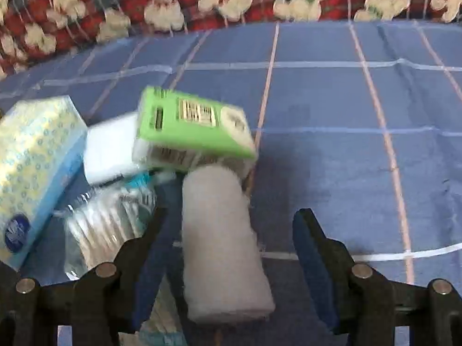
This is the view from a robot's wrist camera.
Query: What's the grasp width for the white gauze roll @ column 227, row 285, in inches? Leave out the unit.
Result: 1.3
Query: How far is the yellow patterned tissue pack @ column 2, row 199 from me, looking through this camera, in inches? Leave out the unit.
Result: 5.4
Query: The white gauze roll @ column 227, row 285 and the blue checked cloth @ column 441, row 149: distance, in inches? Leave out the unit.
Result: 6.3
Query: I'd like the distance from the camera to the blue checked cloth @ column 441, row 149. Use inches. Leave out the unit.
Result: 6.1
